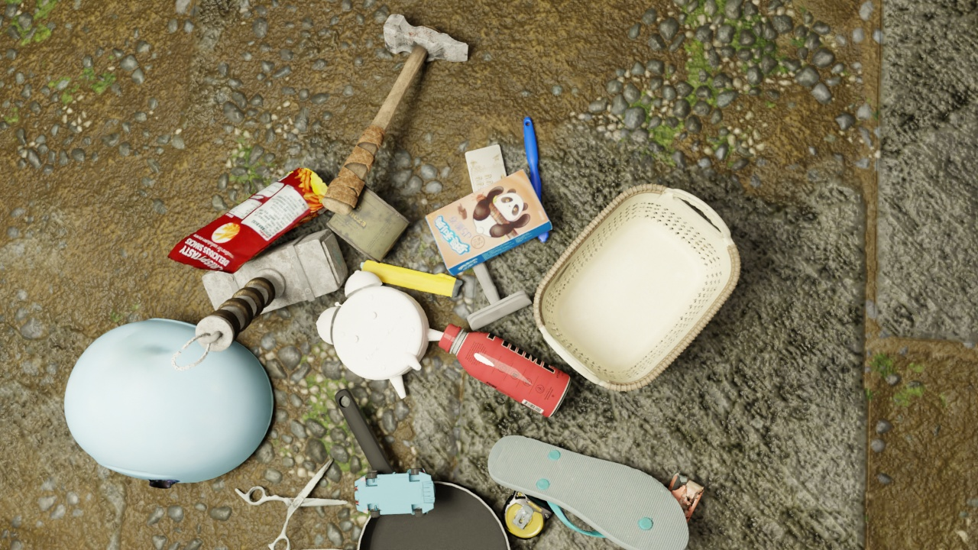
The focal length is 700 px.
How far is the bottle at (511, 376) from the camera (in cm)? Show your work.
Edges: (442, 334), (563, 399)
Physical size across the view ≈ 18.1 cm
Size in the image = √((563 - 442)² + (399 - 334)²) = 137 px
Distance = focal length · physical size / size in the image = 700 · 18.1 / 137 = 92.5 cm
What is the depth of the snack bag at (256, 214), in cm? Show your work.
Edges: (184, 264), (321, 178)
Physical size across the view ≈ 21.7 cm
Size in the image = √((321 - 184)² + (264 - 178)²) = 162 px
Distance = focal length · physical size / size in the image = 700 · 21.7 / 162 = 93.8 cm
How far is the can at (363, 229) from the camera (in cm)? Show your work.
Edges: (333, 214), (385, 255)
Physical size across the view ≈ 9.1 cm
Size in the image = √((385 - 333)² + (255 - 214)²) = 66 px
Distance = focal length · physical size / size in the image = 700 · 9.1 / 66 = 96.5 cm
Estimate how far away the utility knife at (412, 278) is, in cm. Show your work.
Edges: (361, 268), (460, 288)
Physical size across the view ≈ 14.3 cm
Size in the image = √((460 - 361)² + (288 - 268)²) = 101 px
Distance = focal length · physical size / size in the image = 700 · 14.3 / 101 = 99.1 cm
